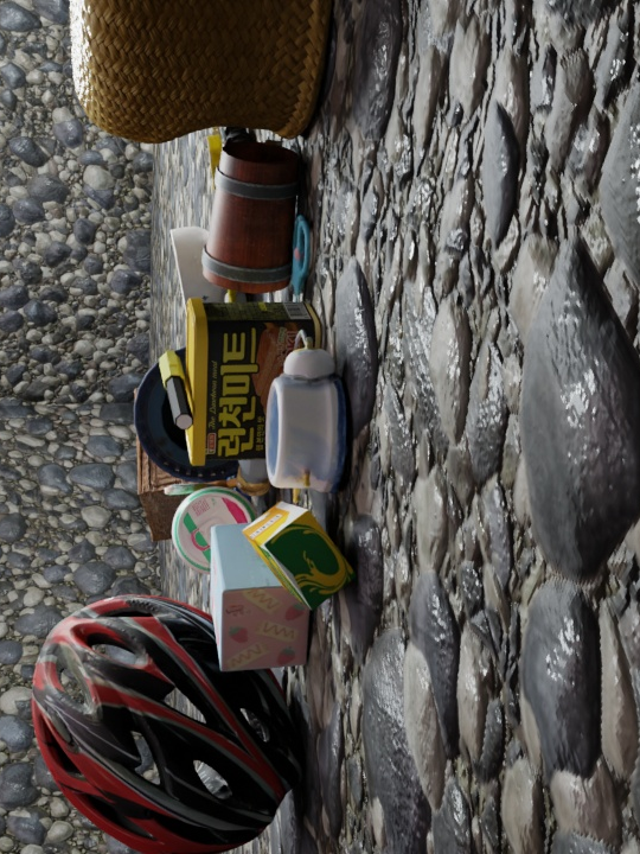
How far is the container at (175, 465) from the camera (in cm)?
147.3
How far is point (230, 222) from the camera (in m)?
1.236
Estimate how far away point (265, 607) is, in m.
0.922
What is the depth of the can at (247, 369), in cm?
89.8
